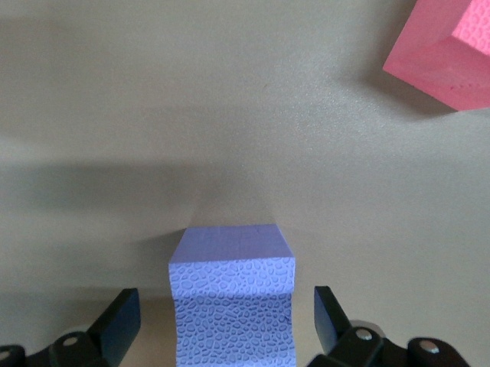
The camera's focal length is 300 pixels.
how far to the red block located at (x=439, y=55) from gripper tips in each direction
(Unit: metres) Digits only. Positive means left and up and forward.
-0.10, +0.12, -0.01
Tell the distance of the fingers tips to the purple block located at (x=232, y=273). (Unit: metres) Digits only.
0.03
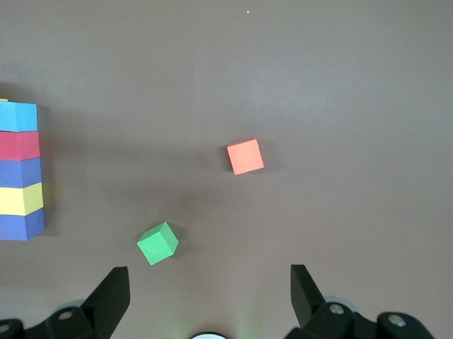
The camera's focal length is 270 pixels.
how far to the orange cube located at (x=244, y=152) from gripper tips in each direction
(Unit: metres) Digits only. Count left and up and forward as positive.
-0.05, +0.05, +0.40
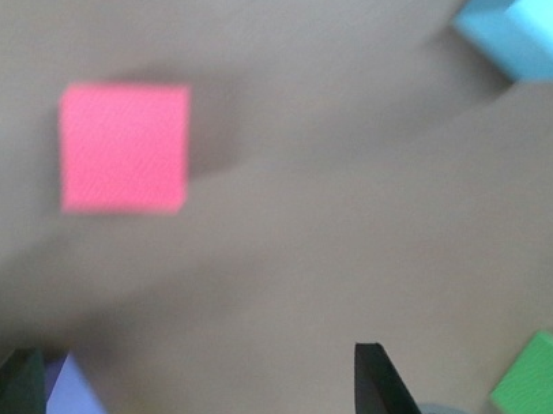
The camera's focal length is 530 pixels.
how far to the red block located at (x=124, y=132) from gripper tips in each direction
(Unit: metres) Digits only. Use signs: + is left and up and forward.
+0.04, +0.06, +0.11
